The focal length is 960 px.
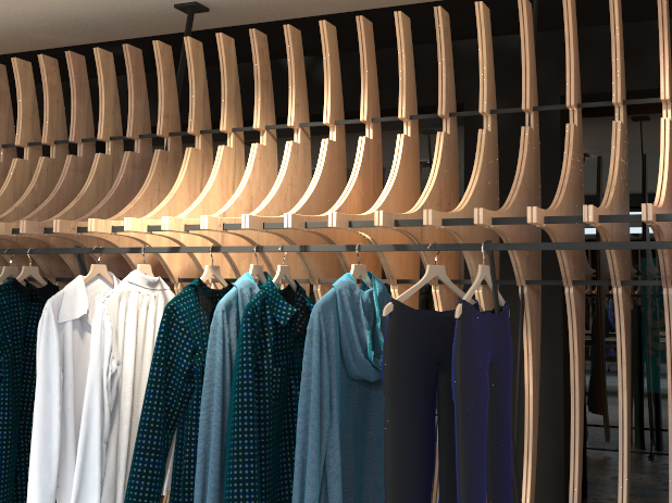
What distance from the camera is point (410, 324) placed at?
3.40 m

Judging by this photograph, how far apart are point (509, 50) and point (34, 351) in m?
3.43

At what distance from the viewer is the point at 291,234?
403cm

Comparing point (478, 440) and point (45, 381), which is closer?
point (478, 440)

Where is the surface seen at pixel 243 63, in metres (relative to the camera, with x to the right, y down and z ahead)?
(-0.66, -1.34, 6.78)

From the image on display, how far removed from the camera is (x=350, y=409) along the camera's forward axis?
3.66 metres

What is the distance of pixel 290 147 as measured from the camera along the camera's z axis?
4446mm

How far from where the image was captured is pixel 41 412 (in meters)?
3.79

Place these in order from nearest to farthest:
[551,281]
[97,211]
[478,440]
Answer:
[478,440] → [551,281] → [97,211]

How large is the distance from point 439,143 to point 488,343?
3.62 ft

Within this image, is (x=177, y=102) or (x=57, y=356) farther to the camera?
(x=177, y=102)

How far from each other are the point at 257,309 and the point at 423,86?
3099 mm

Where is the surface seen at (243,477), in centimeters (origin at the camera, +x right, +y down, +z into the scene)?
(-32, 77, 334)

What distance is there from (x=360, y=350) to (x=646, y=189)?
3.20m

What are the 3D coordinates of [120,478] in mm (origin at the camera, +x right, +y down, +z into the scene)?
(-864, 907, 3885)

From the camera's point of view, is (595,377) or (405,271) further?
(595,377)

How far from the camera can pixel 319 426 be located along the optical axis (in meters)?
3.34

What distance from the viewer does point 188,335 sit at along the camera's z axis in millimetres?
3635

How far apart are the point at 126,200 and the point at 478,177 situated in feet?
6.01

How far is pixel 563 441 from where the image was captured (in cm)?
576

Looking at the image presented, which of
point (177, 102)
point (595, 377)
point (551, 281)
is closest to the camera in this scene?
point (551, 281)

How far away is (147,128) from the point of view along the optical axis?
195 inches

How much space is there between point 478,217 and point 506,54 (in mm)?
2952
